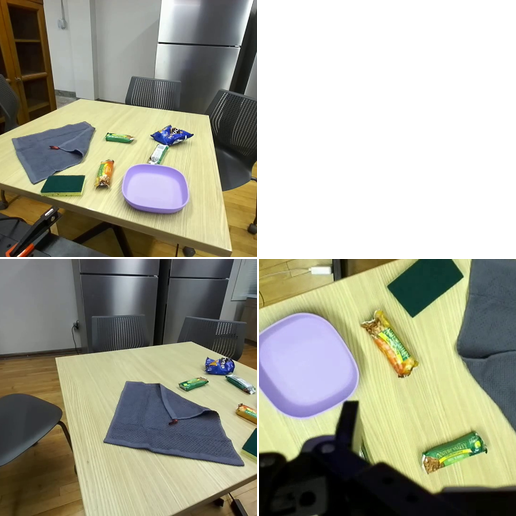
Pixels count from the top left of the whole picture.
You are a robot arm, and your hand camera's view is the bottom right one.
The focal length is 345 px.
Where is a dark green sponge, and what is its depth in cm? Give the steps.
Pixel: (426, 279)
Endpoints: (398, 302), (451, 259)
Apparent span = √((451 - 398)² + (302 - 259)²) = 68 px
Physical span ≈ 11.0 cm
Distance from the camera = focal length · physical span / apparent span = 345 · 11.0 / 68 = 55.8 cm
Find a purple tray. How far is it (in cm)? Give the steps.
Pixel: (303, 360)
Endpoints: (274, 323), (330, 408)
Apparent span = √((330 - 274)² + (408 - 323)²) = 102 px
Physical span ≈ 18.6 cm
Distance from the camera = focal length · physical span / apparent span = 345 · 18.6 / 102 = 62.9 cm
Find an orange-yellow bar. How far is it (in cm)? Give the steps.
Pixel: (391, 345)
Endpoints: (372, 319), (411, 372)
Apparent span = √((411 - 372)² + (372 - 319)²) = 66 px
Physical span ≈ 11.7 cm
Distance from the camera = focal length · physical span / apparent span = 345 · 11.7 / 66 = 61.2 cm
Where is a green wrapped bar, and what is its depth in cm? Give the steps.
Pixel: (454, 451)
Endpoints: (421, 463), (483, 440)
Apparent span = √((483 - 421)² + (463 - 440)²) = 66 px
Physical span ≈ 12.9 cm
Distance from the camera = focal length · physical span / apparent span = 345 · 12.9 / 66 = 67.4 cm
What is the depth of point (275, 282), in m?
1.301
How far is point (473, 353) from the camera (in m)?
0.624
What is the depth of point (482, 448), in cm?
67.5
